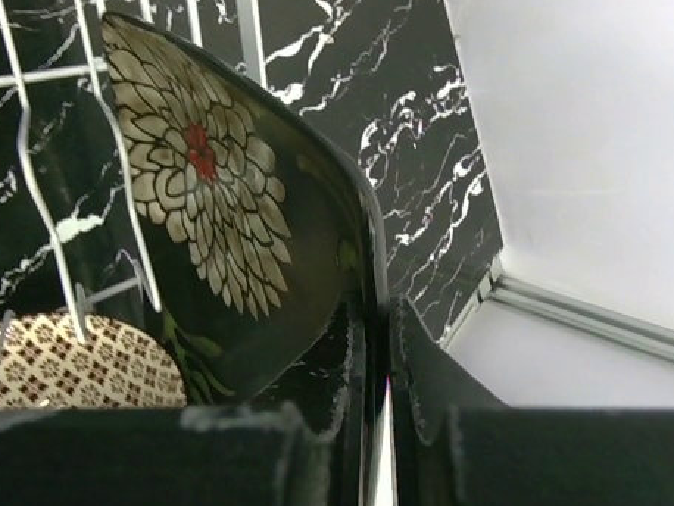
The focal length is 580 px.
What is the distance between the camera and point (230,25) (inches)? 13.4 in
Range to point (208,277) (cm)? 20.9 cm
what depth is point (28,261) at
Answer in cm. 29.6 cm
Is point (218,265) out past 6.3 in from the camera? yes
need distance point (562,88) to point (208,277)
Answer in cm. 38.6 cm
